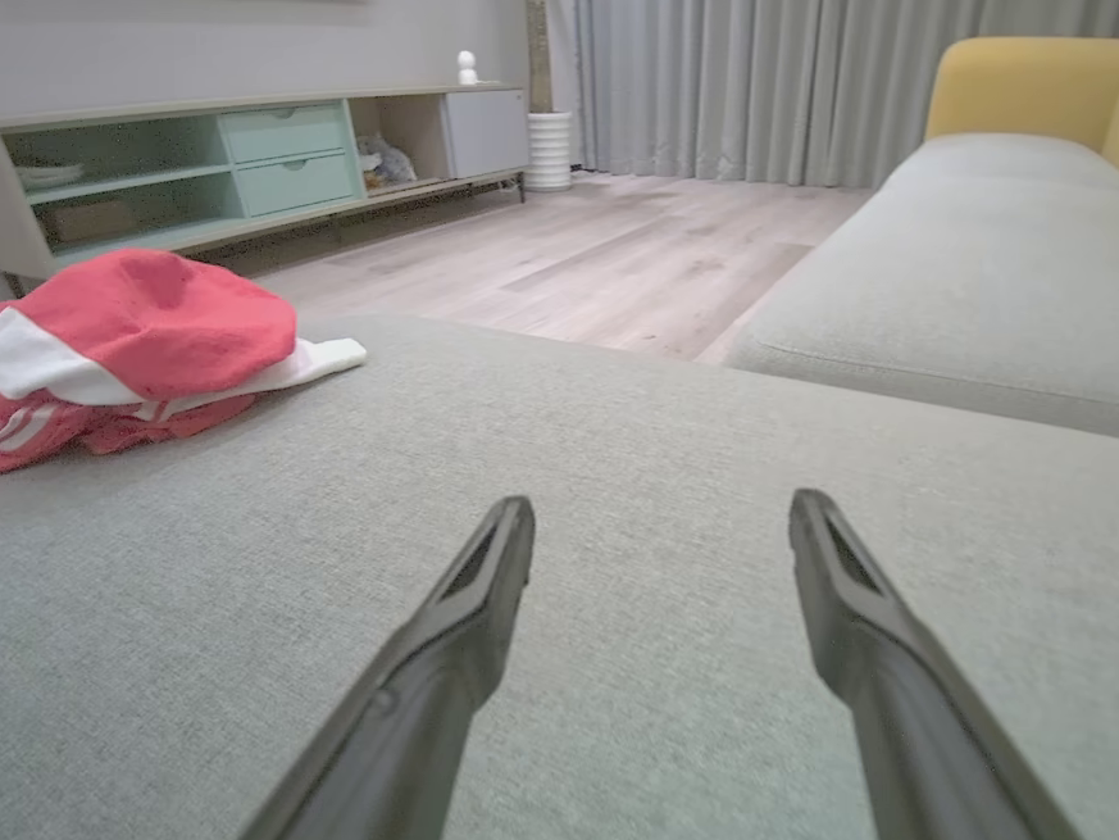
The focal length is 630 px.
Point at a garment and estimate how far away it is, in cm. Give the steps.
Position in the image: (141, 346)
Endpoints: (91, 260), (130, 445)
Span in pixels = √((130 − 91)² + (445 − 260)²) = 189 px
Physical span ≈ 10.0 cm
Depth = focal length × physical span / span in pixels = 630 × 10.0 / 189 = 33.3 cm
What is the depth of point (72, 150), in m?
1.714
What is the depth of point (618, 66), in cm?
360.1
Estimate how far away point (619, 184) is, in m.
3.549
